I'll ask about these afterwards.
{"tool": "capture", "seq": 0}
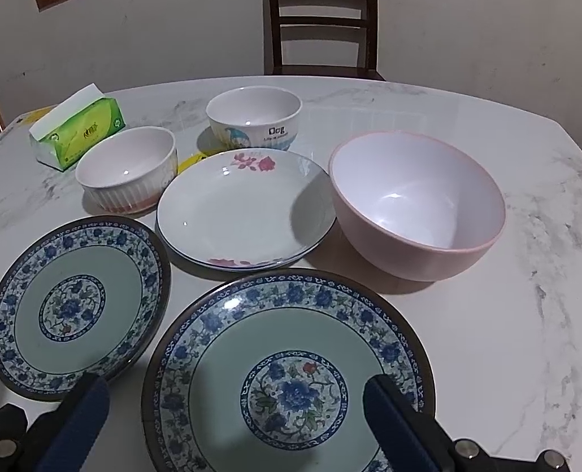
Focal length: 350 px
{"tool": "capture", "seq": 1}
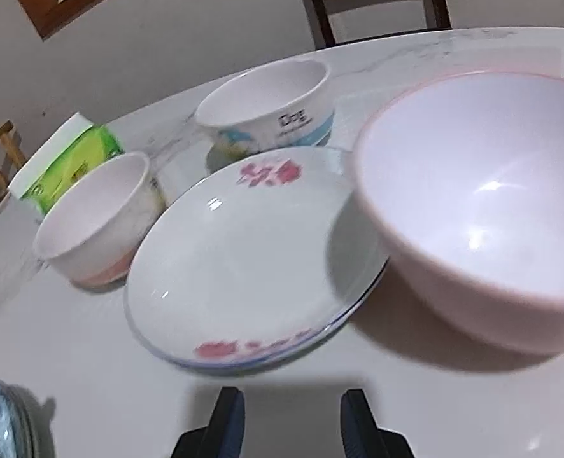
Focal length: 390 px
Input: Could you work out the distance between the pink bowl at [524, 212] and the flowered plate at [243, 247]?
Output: 0.180 m.
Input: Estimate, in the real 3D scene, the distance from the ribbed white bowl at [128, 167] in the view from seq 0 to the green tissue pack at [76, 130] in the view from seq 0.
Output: 0.142 m.
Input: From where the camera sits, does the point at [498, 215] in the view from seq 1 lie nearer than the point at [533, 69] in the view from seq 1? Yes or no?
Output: Yes.
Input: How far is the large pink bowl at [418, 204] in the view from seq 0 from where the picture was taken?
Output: 0.332 m.
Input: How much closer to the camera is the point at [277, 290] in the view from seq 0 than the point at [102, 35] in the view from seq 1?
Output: 0.767 m.
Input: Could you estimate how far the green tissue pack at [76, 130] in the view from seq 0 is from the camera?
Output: 0.422 m.
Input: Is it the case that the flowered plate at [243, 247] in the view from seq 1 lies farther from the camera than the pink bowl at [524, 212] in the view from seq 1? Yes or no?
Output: Yes.
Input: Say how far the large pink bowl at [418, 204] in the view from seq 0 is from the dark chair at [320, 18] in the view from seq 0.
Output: 0.928 m.
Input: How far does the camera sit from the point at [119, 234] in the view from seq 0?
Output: 0.312 m.
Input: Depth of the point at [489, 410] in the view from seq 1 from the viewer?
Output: 0.137 m.
